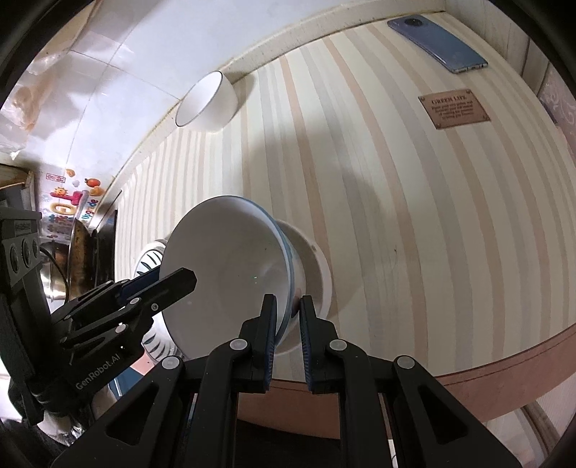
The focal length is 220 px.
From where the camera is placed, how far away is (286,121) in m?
0.237

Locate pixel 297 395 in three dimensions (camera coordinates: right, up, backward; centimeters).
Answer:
(1.0, -16.2, -20.2)

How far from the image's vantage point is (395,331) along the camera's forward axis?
6.55 inches

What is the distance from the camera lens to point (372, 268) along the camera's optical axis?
0.597ft

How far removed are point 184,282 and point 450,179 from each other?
222 millimetres

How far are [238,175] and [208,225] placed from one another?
0.143 meters

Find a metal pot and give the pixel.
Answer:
[79,259]

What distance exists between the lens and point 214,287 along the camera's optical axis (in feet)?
0.521

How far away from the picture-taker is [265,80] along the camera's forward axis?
26.0 centimetres

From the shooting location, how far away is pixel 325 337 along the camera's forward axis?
0.266ft

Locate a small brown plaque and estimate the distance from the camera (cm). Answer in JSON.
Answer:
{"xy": [454, 110], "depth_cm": 14.0}

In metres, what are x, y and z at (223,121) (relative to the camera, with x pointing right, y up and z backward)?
(-0.094, 0.181, -0.279)

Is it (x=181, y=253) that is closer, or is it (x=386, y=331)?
(x=181, y=253)

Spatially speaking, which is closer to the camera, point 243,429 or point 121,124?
point 243,429

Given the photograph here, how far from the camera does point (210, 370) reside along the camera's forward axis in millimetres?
61

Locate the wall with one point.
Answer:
[171, 45]

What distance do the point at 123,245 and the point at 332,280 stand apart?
22.25 inches

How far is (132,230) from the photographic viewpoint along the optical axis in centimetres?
44.8

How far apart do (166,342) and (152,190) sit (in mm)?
309
